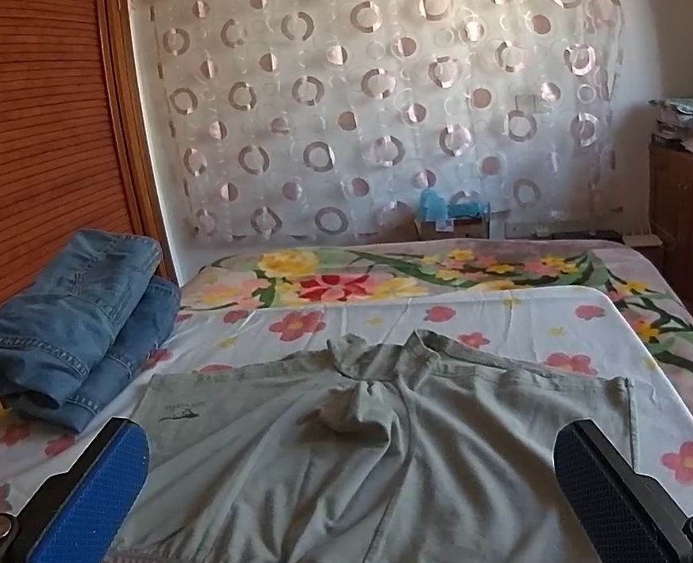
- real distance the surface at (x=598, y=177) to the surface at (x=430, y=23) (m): 1.1
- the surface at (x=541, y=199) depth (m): 2.2
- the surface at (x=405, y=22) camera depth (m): 2.1
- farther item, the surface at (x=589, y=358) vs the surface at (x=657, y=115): surface at (x=657, y=115)
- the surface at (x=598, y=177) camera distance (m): 2.1
